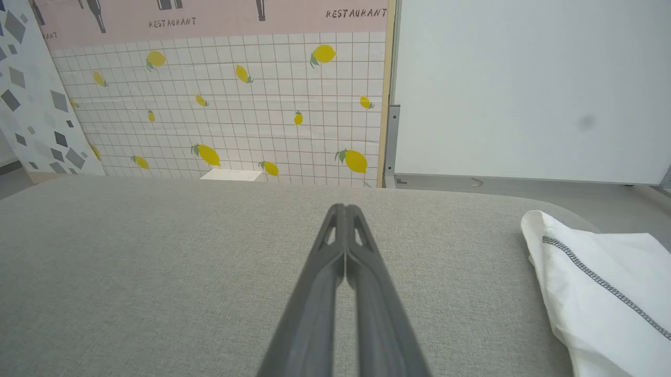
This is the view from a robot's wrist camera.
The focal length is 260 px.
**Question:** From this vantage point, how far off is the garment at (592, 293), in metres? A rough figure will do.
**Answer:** Estimated at 0.22 metres.

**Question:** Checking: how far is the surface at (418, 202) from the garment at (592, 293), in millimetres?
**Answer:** I'd say 219 millimetres.

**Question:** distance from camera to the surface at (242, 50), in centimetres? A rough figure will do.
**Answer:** 82 centimetres from the camera.

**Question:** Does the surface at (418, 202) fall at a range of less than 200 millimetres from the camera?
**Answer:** no

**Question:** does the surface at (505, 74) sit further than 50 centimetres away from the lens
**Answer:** yes

